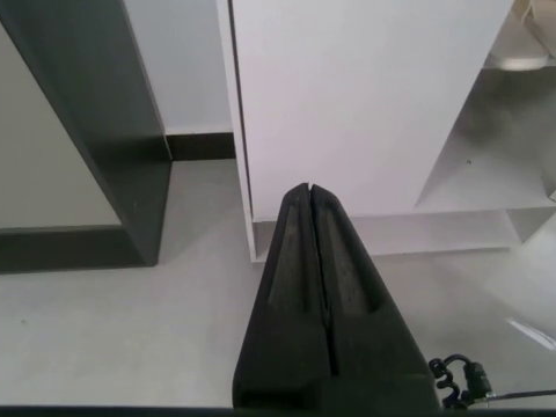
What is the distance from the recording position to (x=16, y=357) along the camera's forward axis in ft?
1.905

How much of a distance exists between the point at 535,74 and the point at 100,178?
26.76 inches

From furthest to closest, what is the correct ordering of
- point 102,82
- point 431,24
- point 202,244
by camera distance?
1. point 202,244
2. point 102,82
3. point 431,24

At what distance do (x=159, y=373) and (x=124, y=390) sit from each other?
0.175 feet

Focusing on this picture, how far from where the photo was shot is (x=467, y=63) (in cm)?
37.2

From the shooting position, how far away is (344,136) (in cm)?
44.6

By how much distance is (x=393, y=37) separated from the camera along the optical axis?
0.347 meters

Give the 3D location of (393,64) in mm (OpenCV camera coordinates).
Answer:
(112, -140, 370)

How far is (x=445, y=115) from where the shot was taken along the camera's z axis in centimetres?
42.5

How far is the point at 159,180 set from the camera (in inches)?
27.93

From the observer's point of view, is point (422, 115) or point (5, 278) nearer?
point (422, 115)

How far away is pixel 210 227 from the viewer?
71.0 cm

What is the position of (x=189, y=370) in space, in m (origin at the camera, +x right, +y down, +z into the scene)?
(-0.134, 0.245, 0.570)

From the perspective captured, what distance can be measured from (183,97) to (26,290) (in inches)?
17.05

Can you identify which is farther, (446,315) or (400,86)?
(446,315)

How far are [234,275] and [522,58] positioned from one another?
0.506 meters

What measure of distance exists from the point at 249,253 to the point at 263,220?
132 mm

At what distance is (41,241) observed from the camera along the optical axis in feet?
2.177

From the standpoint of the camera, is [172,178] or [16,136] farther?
[172,178]

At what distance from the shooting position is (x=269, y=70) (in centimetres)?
37.0

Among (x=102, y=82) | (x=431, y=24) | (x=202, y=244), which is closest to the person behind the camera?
(x=431, y=24)

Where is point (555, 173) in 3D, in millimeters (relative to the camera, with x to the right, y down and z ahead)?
(415, -53, 563)

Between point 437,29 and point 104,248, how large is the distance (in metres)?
0.595
